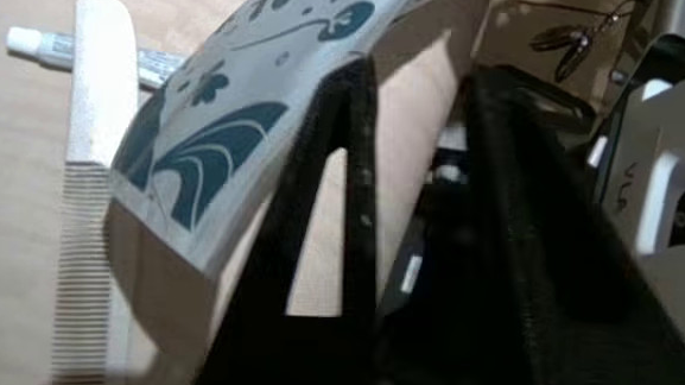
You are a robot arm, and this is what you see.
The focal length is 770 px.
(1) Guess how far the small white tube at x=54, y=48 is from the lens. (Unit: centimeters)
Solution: 28.6
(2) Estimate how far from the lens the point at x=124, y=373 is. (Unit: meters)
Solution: 0.284
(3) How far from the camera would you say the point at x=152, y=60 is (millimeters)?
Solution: 296
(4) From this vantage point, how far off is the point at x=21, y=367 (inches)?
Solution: 10.9
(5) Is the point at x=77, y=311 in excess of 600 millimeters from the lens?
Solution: no
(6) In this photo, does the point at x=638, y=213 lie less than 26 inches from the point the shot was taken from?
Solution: yes
